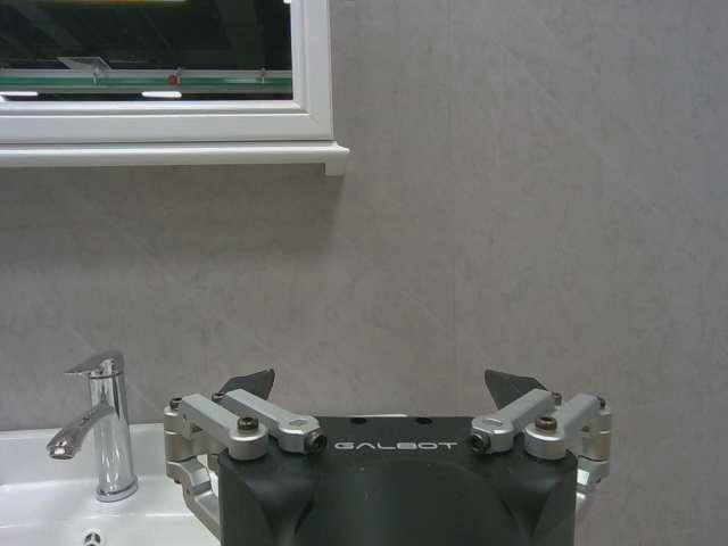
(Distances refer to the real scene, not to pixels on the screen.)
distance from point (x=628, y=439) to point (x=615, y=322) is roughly 8 inches
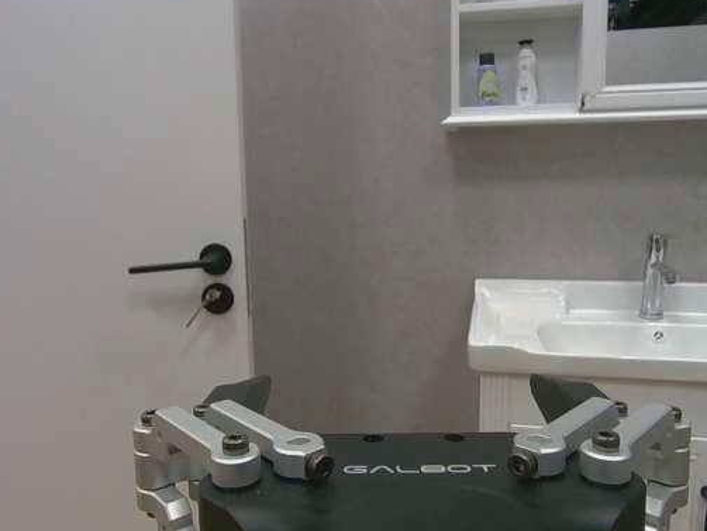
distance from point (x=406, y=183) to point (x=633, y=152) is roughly 21 inches
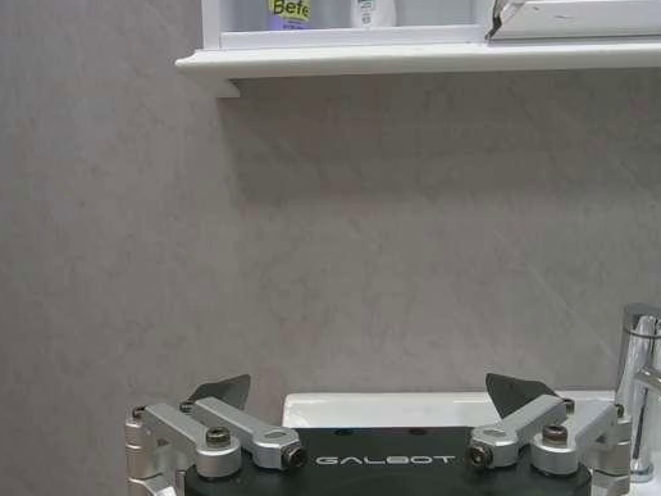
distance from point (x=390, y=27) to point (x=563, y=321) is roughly 15 inches
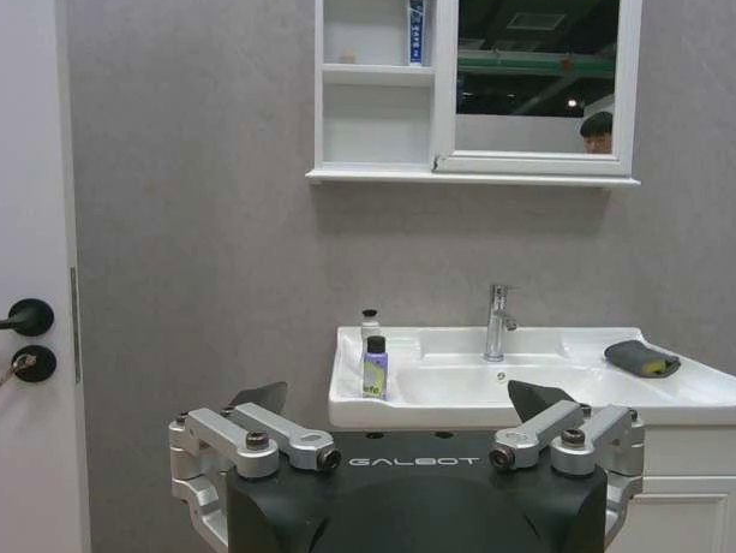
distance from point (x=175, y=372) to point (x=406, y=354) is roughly 23 inches
